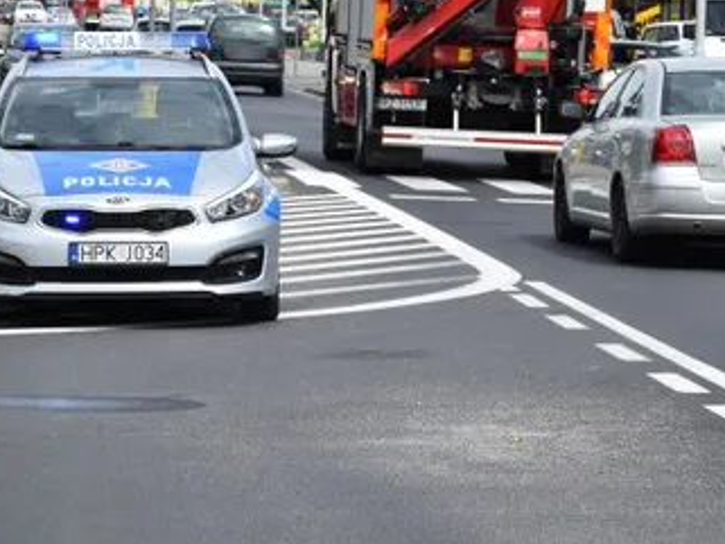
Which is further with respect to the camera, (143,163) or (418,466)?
(143,163)

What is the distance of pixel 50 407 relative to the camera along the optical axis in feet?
41.4

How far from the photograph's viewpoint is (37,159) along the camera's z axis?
16.9 m

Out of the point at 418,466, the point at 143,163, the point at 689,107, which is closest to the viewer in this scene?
the point at 418,466

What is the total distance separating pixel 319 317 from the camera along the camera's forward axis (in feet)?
56.8

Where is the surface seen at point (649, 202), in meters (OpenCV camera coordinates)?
(2.03, -0.49, 20.98)

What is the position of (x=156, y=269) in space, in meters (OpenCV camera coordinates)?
(-1.14, -0.01, 16.30)

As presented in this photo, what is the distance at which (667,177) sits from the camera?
68.7 feet

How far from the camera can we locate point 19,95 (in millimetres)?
17756

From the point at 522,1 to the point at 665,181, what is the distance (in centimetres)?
1238

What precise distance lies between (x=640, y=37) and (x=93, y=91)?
51.0 m

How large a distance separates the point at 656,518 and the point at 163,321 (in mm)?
7592

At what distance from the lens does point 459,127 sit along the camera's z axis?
33.2 m

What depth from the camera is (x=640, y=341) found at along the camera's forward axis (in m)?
15.8

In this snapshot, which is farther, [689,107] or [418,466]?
[689,107]

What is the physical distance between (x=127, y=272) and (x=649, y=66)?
7099 millimetres

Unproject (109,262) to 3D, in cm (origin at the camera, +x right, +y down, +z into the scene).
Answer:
(-139, -5, 1623)

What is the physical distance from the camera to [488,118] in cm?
3316

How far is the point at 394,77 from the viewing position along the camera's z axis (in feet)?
109

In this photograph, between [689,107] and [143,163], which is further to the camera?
[689,107]

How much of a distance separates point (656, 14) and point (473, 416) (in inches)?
2687

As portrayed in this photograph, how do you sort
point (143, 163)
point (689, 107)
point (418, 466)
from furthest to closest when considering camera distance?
point (689, 107) → point (143, 163) → point (418, 466)

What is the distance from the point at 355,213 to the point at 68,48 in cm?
718
